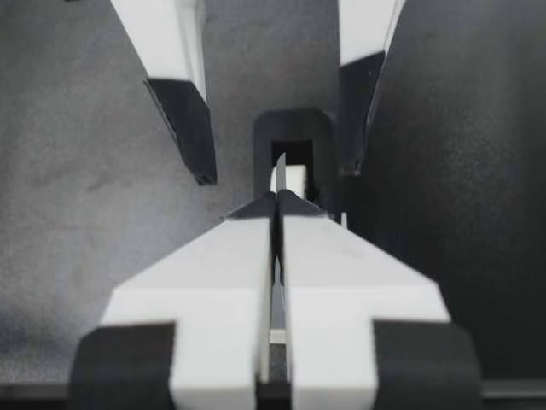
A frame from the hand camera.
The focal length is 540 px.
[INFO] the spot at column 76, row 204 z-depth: 44 cm
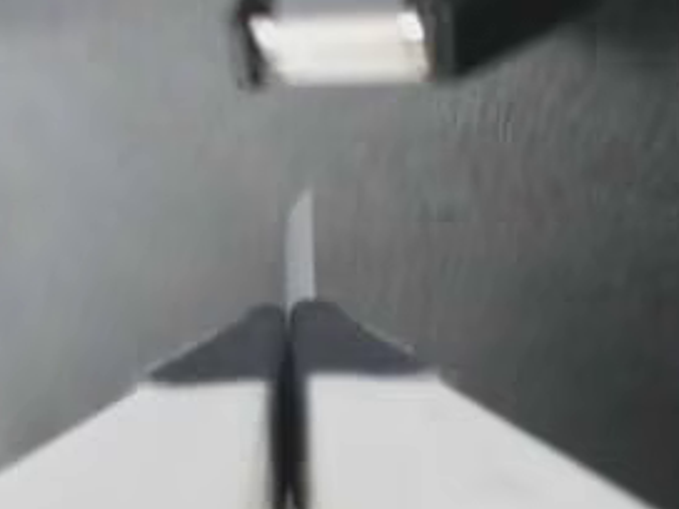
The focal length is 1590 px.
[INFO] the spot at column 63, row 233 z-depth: 33 cm
